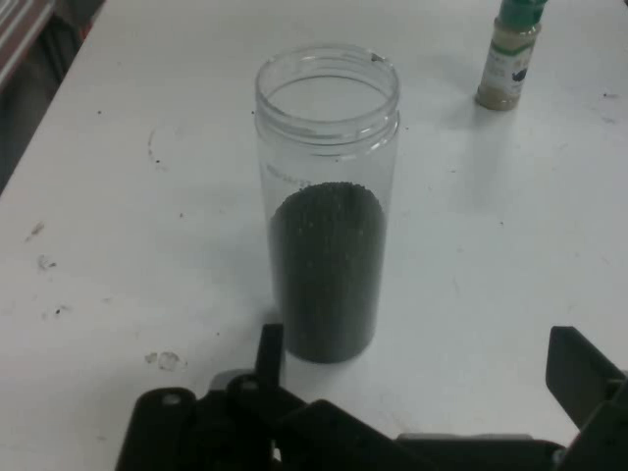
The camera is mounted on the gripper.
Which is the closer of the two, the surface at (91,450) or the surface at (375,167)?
the surface at (375,167)
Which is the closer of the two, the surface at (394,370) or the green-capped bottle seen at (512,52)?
the surface at (394,370)
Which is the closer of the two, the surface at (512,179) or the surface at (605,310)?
the surface at (605,310)
